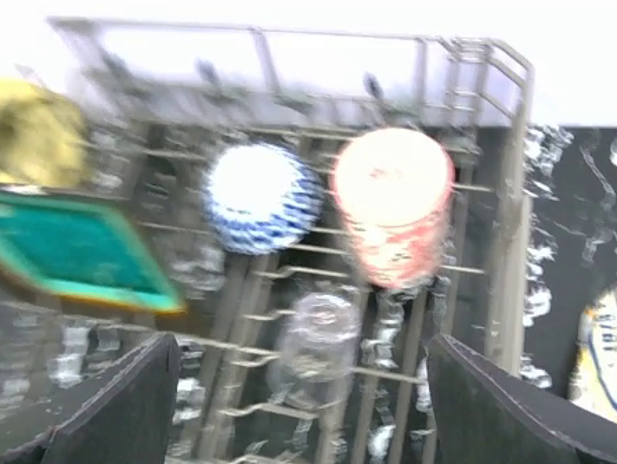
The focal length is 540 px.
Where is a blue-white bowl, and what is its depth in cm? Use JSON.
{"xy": [263, 194], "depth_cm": 49.0}
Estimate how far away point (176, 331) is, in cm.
49.5
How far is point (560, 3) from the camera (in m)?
0.445
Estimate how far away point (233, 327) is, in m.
0.539
